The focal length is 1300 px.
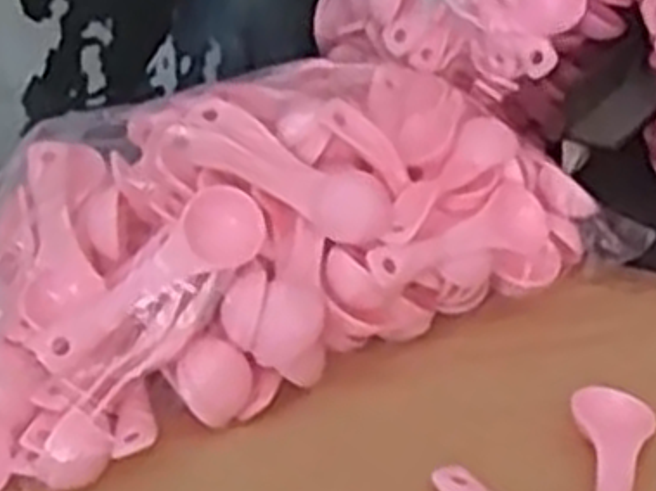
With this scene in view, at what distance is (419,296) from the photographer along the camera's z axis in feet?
2.038

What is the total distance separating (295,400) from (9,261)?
0.140 metres

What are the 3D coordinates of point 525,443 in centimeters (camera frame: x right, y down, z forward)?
(8.5, 8.6, 56.3)

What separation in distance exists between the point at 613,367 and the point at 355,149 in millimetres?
160

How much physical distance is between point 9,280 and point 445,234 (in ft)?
0.659

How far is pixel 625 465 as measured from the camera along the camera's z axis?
0.528 m

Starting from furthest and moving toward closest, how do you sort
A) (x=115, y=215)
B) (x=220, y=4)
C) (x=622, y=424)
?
1. (x=220, y=4)
2. (x=115, y=215)
3. (x=622, y=424)

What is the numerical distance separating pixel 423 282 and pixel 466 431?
0.262 feet

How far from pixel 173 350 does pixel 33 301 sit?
0.063 meters

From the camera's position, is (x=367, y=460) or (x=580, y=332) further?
(x=580, y=332)

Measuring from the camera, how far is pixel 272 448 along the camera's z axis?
566 mm

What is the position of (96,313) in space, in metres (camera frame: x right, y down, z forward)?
(-0.099, 0.029, 0.559)

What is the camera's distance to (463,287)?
63.5 cm

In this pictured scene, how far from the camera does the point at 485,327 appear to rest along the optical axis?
640 mm

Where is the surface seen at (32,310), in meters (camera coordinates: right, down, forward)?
(-0.126, 0.028, 0.556)

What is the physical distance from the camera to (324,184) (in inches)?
23.91

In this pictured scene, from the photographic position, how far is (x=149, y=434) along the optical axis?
560 millimetres

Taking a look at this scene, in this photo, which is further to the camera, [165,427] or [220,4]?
[220,4]

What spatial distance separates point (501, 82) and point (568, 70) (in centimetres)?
4.6

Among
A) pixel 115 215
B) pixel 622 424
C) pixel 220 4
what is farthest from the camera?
pixel 220 4

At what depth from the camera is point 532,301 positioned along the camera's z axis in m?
0.659

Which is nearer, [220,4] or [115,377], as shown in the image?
[115,377]

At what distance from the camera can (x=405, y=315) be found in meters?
0.618
